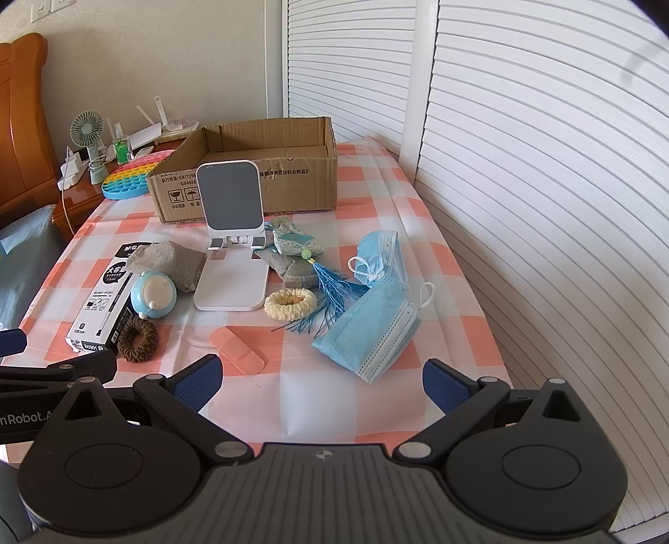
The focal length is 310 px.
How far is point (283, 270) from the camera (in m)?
0.305
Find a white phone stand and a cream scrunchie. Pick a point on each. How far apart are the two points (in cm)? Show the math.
White phone stand: pixel (233, 280), depth ≈ 31.2 cm
Cream scrunchie: pixel (287, 304), depth ≈ 29.3 cm
Gap in the image plane ≈ 6.2 cm
Depth gap = 31.2 - 29.3 = 1.9 cm
Straight-line distance = sqrt(gap in the image plane^2 + depth gap^2) = sqrt(6.2^2 + 1.9^2) = 6.5 cm
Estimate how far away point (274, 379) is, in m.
0.233
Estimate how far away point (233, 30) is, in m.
0.785
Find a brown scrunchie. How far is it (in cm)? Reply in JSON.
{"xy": [136, 325], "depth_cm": 25.8}
